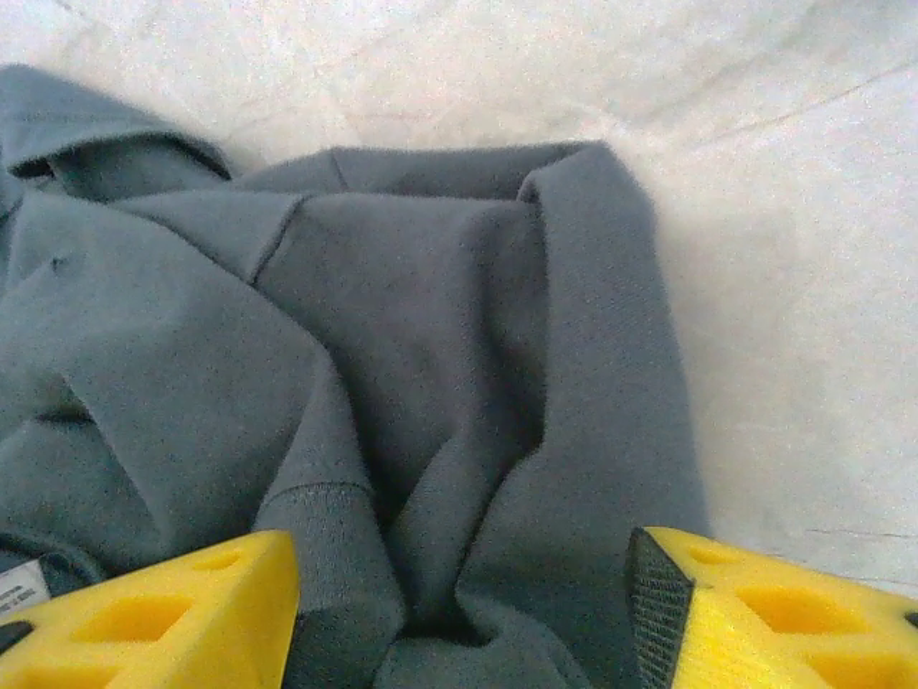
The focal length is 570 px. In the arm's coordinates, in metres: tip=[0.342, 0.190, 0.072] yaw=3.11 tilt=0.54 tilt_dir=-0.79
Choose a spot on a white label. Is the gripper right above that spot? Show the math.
White label: at (23, 589)
Spot straight below the gripper: (500, 516)
Error right in the picture ~ -0.094 m
Error up in the picture ~ -0.017 m
Picture right, in the arm's axes = (cos(yaw), sin(yaw)) = (cos(3.11), sin(3.11)) = (-1.000, 0.032)
Picture up, in the arm's axes = (-sin(yaw), cos(yaw)) = (-0.032, -1.000)
Move = error right * picture right + error up * picture up = -0.094 * (-1.000, 0.032) + (-0.017) * (-0.032, -1.000) = (0.095, 0.014) m
Goal = tip + move = (0.342, 0.190) + (0.095, 0.014) = (0.437, 0.204) m
Length of the move = sqrt(0.095**2 + 0.014**2) = 0.096 m
Lined up (within 0.02 m)? 0.096 >= 0.02, so no
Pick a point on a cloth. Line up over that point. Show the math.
Cloth: at (403, 359)
Spot straight below the gripper: (500, 516)
Error right in the picture ~ -0.025 m
Error up in the picture ~ 0.029 m
Picture right, in the arm's axes = (cos(yaw), sin(yaw)) = (cos(3.11), sin(3.11)) = (-1.000, 0.032)
Picture up, in the arm's axes = (-sin(yaw), cos(yaw)) = (-0.032, -1.000)
Move = error right * picture right + error up * picture up = -0.025 * (-1.000, 0.032) + 0.029 * (-0.032, -1.000) = (0.024, -0.030) m
Goal = tip + move = (0.342, 0.190) + (0.024, -0.030) = (0.366, 0.160) m
Length of the move = sqrt(0.024**2 + (-0.030)**2) = 0.038 m
Lined up before the move (within 0.02 m)? 0.038 >= 0.02, so no
